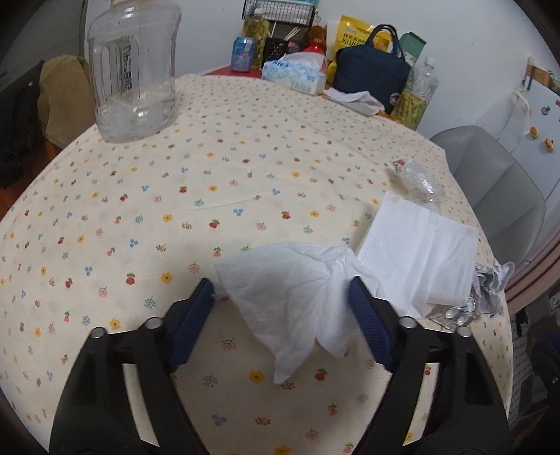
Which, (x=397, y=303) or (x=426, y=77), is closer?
(x=397, y=303)

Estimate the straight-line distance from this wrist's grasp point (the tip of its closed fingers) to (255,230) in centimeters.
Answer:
4.4

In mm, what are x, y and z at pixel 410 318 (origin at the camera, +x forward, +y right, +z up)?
(71, 55, -39)

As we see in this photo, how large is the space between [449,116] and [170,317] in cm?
123.2

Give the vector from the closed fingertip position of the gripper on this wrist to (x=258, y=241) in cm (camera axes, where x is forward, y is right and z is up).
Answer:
(2.1, -1.5, 2.3)

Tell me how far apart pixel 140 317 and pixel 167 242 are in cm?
5.6

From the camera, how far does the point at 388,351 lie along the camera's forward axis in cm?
6.0

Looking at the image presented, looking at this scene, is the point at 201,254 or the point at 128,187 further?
the point at 128,187

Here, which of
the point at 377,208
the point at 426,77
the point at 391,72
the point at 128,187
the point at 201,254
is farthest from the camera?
the point at 391,72

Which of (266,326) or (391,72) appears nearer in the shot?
(266,326)

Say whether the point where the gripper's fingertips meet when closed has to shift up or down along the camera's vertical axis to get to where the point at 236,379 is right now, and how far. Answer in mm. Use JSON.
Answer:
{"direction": "down", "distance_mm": 47}

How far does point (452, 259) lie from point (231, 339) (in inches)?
6.24

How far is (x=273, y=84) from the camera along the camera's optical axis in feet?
1.372

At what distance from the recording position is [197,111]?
0.276m

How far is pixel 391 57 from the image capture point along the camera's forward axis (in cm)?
41.4

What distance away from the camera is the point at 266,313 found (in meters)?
0.105

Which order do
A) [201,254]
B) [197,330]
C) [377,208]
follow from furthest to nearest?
[377,208], [201,254], [197,330]

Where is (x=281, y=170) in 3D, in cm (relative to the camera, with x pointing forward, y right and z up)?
(21.0, 0.2, 5.4)

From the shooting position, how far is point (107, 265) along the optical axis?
11.1 cm

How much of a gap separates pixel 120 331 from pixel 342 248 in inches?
5.79

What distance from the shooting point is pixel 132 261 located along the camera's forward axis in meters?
0.119

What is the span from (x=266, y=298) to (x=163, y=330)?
0.056 meters

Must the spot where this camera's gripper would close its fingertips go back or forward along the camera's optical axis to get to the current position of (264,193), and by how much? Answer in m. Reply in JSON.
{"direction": "forward", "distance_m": 0.054}

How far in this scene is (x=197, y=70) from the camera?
759mm

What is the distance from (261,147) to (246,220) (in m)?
0.109

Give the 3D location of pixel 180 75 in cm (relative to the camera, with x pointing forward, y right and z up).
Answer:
(77.4, -47.9, 71.5)

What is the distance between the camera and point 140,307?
0.102 meters
